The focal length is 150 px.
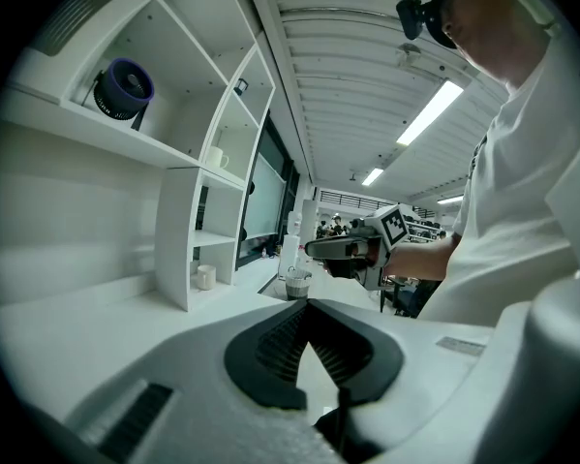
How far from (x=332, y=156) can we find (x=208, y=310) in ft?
12.50

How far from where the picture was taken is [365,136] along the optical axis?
86.31 inches

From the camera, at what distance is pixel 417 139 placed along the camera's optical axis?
164.5 centimetres

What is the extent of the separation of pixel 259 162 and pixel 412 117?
7.821 feet

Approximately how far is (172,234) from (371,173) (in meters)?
3.66

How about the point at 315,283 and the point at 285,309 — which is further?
the point at 315,283

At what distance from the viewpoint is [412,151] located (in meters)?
1.99

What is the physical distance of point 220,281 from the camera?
71.8cm

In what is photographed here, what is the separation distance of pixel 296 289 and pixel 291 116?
2.54 m

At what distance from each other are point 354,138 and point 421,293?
274.3 centimetres

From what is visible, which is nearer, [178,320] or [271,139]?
[178,320]

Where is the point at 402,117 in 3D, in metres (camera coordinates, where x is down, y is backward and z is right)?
(-1.682, -1.444, 1.605)

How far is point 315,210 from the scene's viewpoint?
3.90 metres

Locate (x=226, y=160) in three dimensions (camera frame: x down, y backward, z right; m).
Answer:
(-0.312, -0.581, -0.283)

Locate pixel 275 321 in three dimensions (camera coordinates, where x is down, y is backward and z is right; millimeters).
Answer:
(52, -78, -9)

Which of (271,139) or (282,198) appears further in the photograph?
(282,198)

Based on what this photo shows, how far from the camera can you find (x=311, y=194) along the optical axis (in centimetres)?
464.4

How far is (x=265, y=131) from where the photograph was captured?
6.914 ft

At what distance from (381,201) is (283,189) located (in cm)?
336.4

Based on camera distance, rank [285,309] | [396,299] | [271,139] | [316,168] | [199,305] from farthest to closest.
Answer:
[316,168], [271,139], [396,299], [199,305], [285,309]

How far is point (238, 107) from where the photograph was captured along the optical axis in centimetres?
49.8

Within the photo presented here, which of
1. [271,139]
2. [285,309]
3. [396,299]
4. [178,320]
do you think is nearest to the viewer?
[285,309]

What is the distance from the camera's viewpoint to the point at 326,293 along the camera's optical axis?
235.7 cm
